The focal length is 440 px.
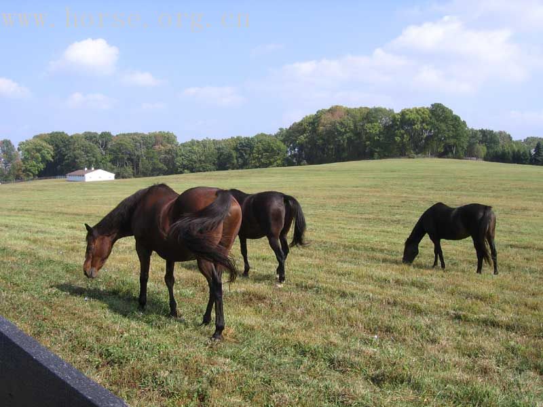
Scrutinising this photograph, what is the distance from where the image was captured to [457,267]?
10883 millimetres

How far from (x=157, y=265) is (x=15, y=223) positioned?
39.4ft

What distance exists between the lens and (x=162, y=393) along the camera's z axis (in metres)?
4.09

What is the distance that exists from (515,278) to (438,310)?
12.6 ft

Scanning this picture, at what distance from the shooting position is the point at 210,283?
5.91 m

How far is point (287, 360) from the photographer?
15.9ft

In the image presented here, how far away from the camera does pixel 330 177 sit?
55344 mm

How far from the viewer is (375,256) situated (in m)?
12.0

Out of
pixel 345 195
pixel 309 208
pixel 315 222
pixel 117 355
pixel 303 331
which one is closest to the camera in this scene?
pixel 117 355

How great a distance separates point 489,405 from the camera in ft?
13.0

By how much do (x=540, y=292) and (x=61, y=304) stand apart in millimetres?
8441

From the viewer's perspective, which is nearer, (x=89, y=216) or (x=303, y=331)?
(x=303, y=331)

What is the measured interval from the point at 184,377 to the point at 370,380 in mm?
1879

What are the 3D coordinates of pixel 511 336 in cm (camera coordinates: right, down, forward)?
(319, 177, 581)

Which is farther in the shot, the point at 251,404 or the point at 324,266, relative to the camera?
the point at 324,266

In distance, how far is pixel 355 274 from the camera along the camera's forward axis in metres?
9.50

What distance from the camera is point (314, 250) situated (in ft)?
41.4

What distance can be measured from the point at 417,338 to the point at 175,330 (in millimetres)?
3157

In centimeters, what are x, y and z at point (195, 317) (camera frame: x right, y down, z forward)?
(-112, 168, 642)

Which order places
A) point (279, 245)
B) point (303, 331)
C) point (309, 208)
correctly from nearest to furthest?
point (303, 331) → point (279, 245) → point (309, 208)

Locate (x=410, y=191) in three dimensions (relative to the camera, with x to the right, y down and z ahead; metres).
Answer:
(11.23, -0.96, 35.19)

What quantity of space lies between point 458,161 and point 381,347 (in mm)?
78126
